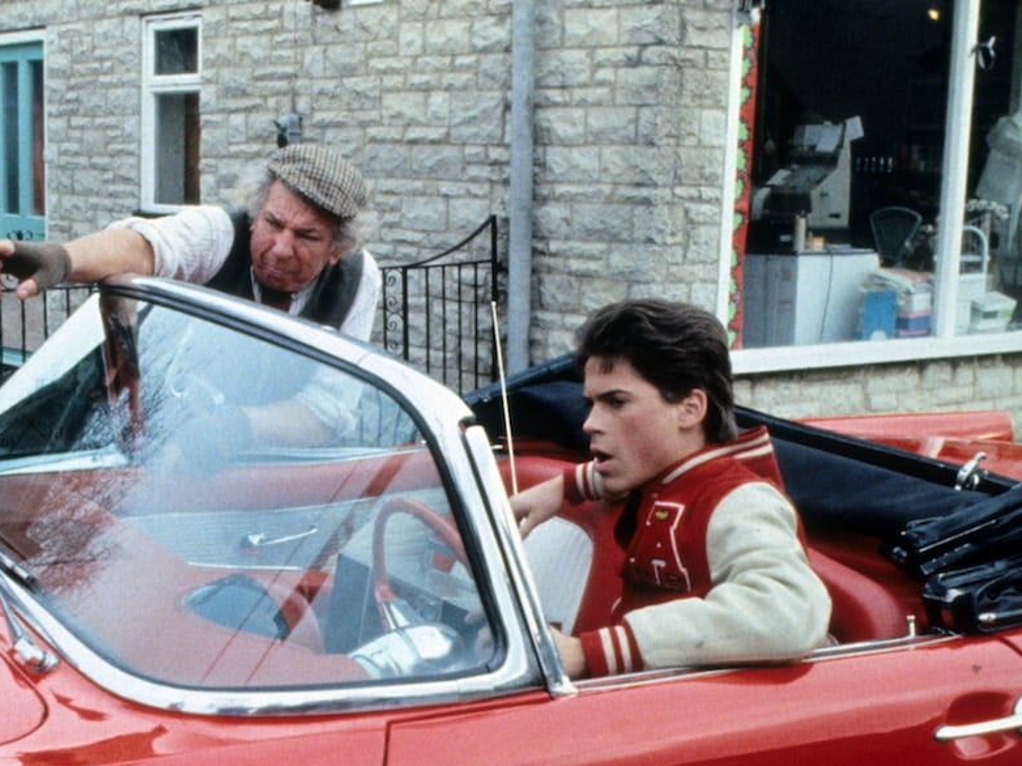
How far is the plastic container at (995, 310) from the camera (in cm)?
953.9
